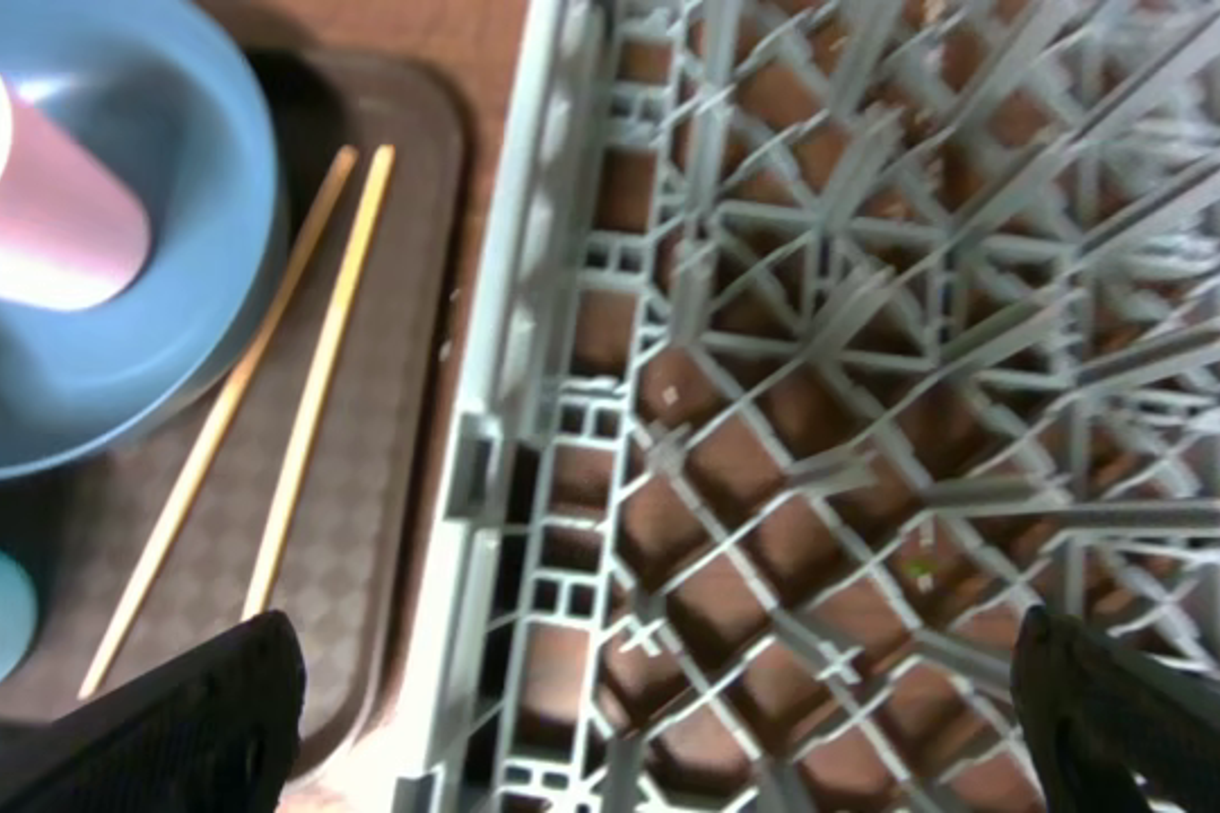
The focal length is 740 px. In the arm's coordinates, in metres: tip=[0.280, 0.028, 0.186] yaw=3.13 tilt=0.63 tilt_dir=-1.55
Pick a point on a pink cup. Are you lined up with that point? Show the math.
Pink cup: pixel (39, 229)
Spot straight below the gripper: (653, 593)
Gap right in the picture: about -0.210 m
Gap up in the picture: about 0.122 m
Picture right, in the arm's axes = (cos(yaw), sin(yaw)) = (cos(3.13), sin(3.13)) = (-1.000, 0.012)
Picture up, in the arm's axes = (-sin(yaw), cos(yaw)) = (-0.012, -1.000)
Move = gap right * picture right + gap up * picture up = -0.210 * (-1.000, 0.012) + 0.122 * (-0.012, -1.000) = (0.209, -0.125) m
Target = tip + move = (0.280, 0.028) + (0.209, -0.125) = (0.489, -0.097) m
Distance to move = sqrt(0.209^2 + (-0.125)^2) = 0.244 m
Lined up (within 0.02 m)? 0.244 >= 0.02, so no
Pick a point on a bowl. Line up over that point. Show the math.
Bowl: pixel (53, 382)
Spot straight below the gripper: (653, 593)
Gap right in the picture: about -0.249 m
Gap up in the picture: about 0.081 m
Picture right, in the arm's axes = (cos(yaw), sin(yaw)) = (cos(3.13), sin(3.13)) = (-1.000, 0.012)
Picture up, in the arm's axes = (-sin(yaw), cos(yaw)) = (-0.012, -1.000)
Move = gap right * picture right + gap up * picture up = -0.249 * (-1.000, 0.012) + 0.081 * (-0.012, -1.000) = (0.248, -0.084) m
Target = tip + move = (0.280, 0.028) + (0.248, -0.084) = (0.528, -0.056) m
Distance to move = sqrt(0.248^2 + (-0.084)^2) = 0.262 m
Lined up before moving (within 0.02 m)? 0.262 >= 0.02, so no
